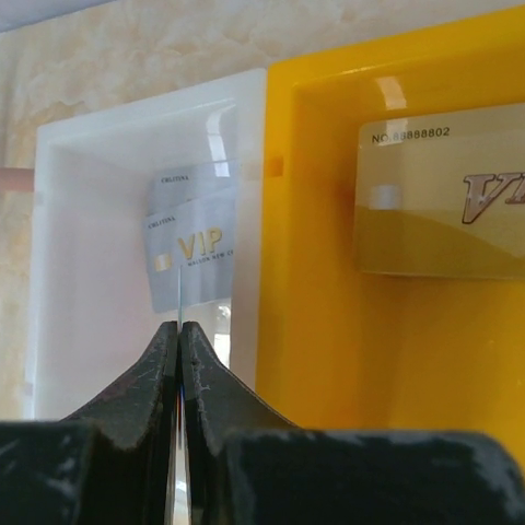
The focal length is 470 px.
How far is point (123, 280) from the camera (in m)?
0.26
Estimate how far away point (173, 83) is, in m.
0.28
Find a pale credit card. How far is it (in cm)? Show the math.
Pixel: (508, 190)
Opposite edges: (505, 106), (505, 277)
Apparent size = 277 - 106 = 171 px
True size: about 5.3 cm
Depth = focal length * true size / apparent size = 470 * 5.3 / 171 = 14.6 cm
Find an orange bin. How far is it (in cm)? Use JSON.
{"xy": [516, 360], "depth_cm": 17.3}
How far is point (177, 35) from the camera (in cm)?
28.1
